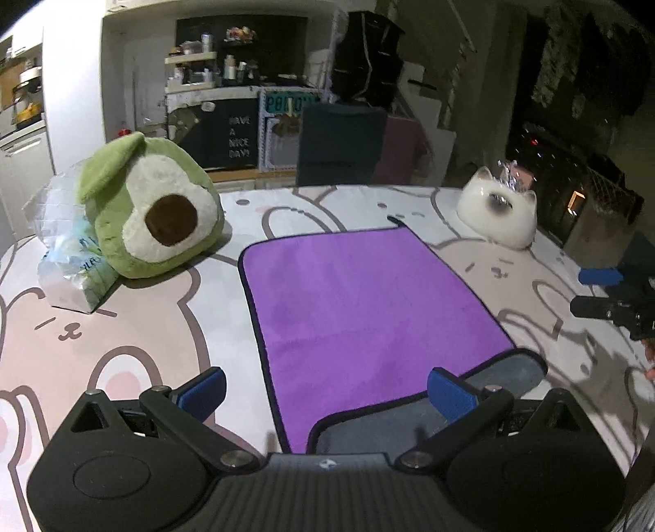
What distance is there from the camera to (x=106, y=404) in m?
0.075

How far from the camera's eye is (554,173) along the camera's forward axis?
2030 mm

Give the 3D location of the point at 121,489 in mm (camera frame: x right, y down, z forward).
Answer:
(-41, 38, 41)

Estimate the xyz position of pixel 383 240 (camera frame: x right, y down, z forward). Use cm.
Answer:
(8.9, -9.0, 46.1)

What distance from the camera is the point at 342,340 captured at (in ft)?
1.006

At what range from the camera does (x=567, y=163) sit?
1871 mm

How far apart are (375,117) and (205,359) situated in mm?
1217

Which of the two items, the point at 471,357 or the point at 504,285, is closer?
the point at 471,357

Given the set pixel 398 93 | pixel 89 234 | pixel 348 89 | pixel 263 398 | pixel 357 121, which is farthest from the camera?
pixel 398 93

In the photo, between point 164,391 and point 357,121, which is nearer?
point 164,391

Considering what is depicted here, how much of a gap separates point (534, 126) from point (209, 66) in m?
2.791

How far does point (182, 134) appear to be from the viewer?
1.638 m

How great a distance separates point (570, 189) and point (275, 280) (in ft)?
9.418

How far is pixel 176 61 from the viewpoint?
128.3 cm

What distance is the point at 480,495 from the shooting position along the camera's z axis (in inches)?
1.71

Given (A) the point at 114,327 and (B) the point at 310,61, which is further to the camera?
(B) the point at 310,61

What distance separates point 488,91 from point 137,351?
3.383 meters

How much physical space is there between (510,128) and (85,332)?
11.056 ft

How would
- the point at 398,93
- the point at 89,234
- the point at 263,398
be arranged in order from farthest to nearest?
the point at 398,93 > the point at 89,234 > the point at 263,398

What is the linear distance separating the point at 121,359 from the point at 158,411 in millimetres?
240

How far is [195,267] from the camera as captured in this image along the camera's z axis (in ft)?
1.225

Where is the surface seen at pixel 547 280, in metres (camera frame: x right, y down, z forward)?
(0.413, -0.035, 0.460)

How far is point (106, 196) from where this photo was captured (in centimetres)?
27.3
